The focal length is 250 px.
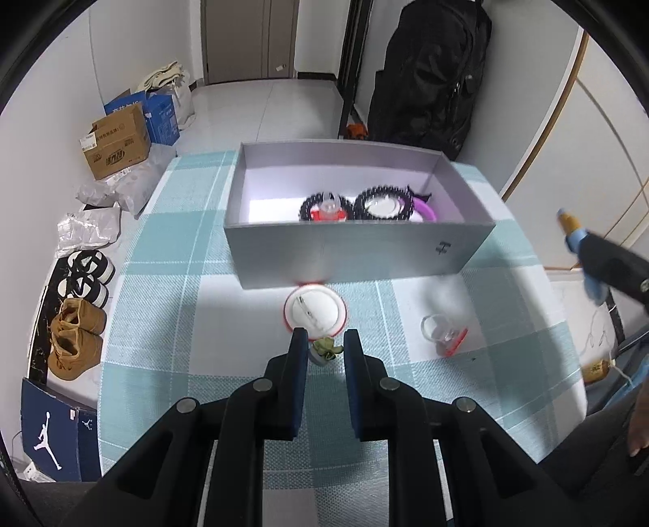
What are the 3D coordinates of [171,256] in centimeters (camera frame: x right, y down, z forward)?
(-12.5, -1.7, 17.8)

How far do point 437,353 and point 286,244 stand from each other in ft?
0.412

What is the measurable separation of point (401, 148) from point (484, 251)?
0.132 metres

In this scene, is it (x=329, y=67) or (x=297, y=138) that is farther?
(x=329, y=67)

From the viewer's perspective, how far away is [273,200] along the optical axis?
221 millimetres

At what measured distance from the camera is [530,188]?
346 millimetres

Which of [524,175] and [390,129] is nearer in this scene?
[524,175]

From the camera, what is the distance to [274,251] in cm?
14.1

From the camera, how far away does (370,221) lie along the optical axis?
132 mm

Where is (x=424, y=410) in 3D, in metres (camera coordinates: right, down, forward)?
(0.031, 0.041, 0.064)

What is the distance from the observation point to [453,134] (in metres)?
0.376

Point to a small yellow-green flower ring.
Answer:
[323,352]

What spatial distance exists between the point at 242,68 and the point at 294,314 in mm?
2486

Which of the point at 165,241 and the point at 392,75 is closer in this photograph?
the point at 165,241

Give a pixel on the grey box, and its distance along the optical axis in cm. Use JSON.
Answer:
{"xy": [357, 253], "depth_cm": 15.4}

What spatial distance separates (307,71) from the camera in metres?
1.721

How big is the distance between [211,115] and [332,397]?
5.504ft

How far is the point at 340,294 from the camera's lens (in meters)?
0.178

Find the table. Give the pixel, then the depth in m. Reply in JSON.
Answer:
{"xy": [170, 260], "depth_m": 0.176}

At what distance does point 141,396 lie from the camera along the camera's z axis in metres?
0.117
